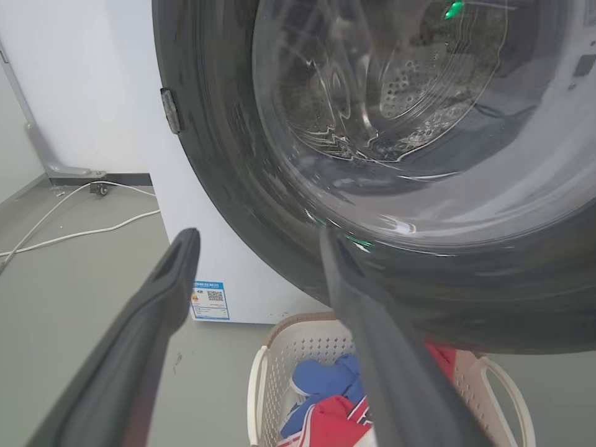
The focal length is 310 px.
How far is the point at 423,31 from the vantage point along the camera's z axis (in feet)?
1.104

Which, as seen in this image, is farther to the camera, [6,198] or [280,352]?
[6,198]

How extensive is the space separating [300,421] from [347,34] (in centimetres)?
48.4

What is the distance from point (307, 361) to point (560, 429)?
409mm

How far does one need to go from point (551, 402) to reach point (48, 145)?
4.883 feet

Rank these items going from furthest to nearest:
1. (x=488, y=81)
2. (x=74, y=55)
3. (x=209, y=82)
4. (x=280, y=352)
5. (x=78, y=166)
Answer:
(x=78, y=166) > (x=74, y=55) > (x=280, y=352) > (x=488, y=81) > (x=209, y=82)

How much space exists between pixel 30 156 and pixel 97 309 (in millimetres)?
687

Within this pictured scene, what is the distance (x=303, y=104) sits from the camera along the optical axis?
37.8 centimetres

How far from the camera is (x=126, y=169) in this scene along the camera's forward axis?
104.4 centimetres

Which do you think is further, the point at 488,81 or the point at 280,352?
the point at 280,352

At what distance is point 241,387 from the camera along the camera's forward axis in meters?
0.519

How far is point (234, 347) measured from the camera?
1.897 feet

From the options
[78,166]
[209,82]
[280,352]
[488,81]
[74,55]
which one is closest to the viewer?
[209,82]

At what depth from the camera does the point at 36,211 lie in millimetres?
941

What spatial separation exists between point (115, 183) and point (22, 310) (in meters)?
0.548

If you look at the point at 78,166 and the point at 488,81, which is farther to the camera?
the point at 78,166

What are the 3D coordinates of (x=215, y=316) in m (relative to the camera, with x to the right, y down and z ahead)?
(-0.160, 0.180, 0.580)

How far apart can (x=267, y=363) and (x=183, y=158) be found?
29.4 centimetres

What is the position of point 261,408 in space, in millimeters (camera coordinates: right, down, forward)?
(-45, 224, 368)

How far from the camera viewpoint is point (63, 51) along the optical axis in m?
0.799

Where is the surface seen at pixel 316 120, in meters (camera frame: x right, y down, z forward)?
(0.023, -0.134, 0.394)

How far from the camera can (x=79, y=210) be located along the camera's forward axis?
95.0 cm

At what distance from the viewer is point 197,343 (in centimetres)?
58.4
